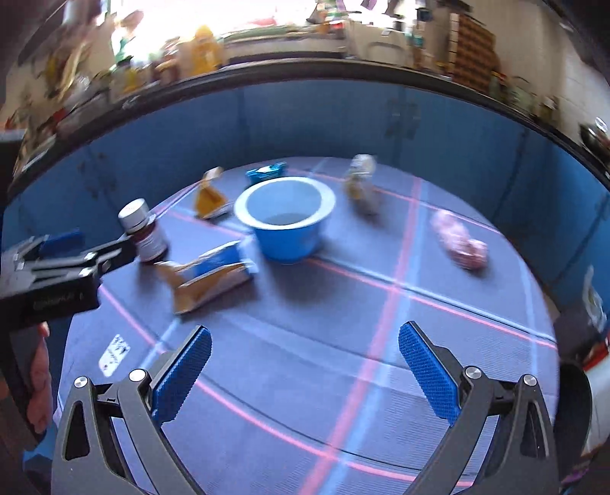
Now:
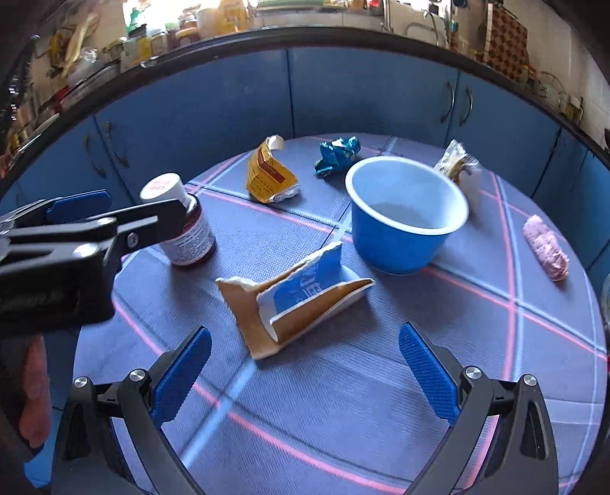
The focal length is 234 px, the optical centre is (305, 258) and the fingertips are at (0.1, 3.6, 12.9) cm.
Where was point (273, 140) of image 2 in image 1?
[213, 171]
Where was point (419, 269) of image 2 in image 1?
[301, 259]
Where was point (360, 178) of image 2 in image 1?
[254, 197]
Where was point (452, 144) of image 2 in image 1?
[357, 157]
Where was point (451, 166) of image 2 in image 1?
[349, 177]
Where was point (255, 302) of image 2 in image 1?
[177, 277]
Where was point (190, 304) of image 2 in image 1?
[148, 285]
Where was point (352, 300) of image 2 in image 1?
[241, 278]
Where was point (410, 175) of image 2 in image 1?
[299, 189]
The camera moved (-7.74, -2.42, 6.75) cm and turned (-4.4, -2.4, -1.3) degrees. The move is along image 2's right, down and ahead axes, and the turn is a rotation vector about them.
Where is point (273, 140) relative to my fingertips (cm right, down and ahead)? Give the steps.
Same point in image 1: (213, 171)
Lens distortion: too large to triangulate
Estimated depth ≈ 21.1 cm
Right of the camera ≈ -3.2 cm
Down from the camera ≈ -11.7 cm
Offset = (right, down, depth) - fingertips = (-3.2, -11.7, 21.1) - (0.1, 3.6, 12.9) = (-3.3, -15.3, 8.2) cm
Between the fingers? no
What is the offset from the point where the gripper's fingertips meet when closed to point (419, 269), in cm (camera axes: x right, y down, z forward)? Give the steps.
Same point in image 1: (301, 259)
Lens distortion: too large to triangulate
Estimated depth ≈ 15.8 cm
Right of the camera ≈ 8.4 cm
Down from the camera ≈ 0.8 cm
Offset = (right, down, depth) - fingertips = (8.4, 0.8, 15.8) - (0.1, 3.6, 12.9) = (8.3, -2.8, 2.9) cm
Between the fingers? no
